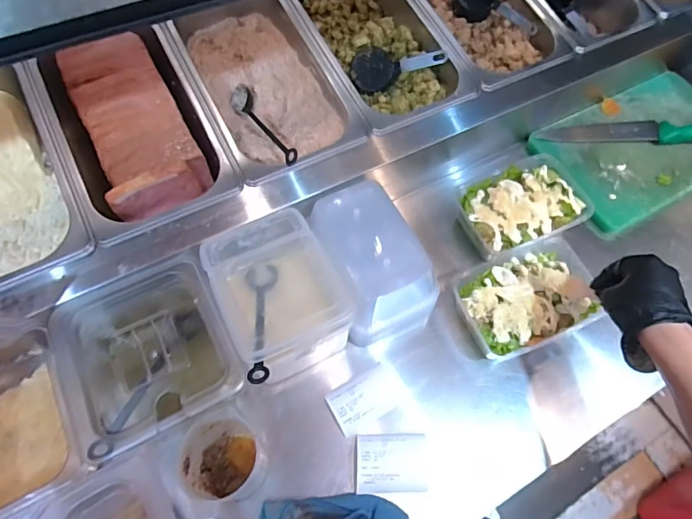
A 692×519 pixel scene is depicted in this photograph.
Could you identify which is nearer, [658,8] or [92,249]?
[92,249]

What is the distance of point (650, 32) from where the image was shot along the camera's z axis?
2.289 ft

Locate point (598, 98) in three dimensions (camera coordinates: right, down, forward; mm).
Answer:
(416, -266, 755)

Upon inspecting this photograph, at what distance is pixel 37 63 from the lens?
58.3 centimetres

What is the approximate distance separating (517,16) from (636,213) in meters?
0.341

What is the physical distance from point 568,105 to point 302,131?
0.442 metres

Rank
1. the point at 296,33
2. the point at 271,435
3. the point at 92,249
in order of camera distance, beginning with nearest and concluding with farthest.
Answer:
the point at 92,249
the point at 271,435
the point at 296,33

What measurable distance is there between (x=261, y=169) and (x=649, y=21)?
637 mm

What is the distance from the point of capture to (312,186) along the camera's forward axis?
0.566 m

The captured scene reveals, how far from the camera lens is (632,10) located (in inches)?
27.90

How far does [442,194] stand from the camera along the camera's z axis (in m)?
0.703

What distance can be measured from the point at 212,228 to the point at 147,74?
0.227 meters

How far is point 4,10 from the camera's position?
0.993 feet

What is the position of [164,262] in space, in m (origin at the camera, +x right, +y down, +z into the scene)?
(-0.202, 0.002, 0.533)

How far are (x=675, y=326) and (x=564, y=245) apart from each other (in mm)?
216

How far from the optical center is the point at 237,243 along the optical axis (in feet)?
1.713

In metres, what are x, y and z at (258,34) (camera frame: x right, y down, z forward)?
(-0.127, -0.330, 0.683)

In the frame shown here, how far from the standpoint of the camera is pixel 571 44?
668mm

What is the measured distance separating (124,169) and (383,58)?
362 mm

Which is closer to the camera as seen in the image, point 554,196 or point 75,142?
point 75,142

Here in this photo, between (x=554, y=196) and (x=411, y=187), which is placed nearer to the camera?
(x=554, y=196)

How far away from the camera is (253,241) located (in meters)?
0.527

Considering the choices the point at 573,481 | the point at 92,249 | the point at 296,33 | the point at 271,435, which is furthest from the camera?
the point at 573,481
